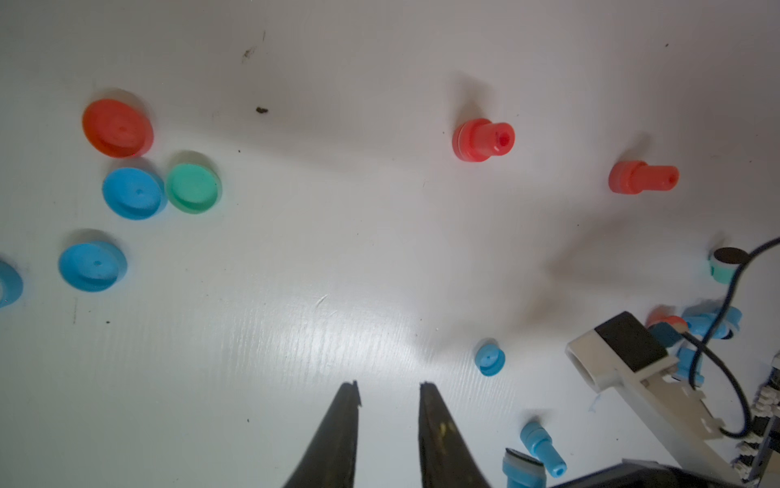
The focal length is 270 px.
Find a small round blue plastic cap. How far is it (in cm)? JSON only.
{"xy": [93, 263], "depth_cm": 15.2}
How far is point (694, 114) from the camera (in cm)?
24.4
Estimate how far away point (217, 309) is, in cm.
17.7
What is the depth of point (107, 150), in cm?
14.0
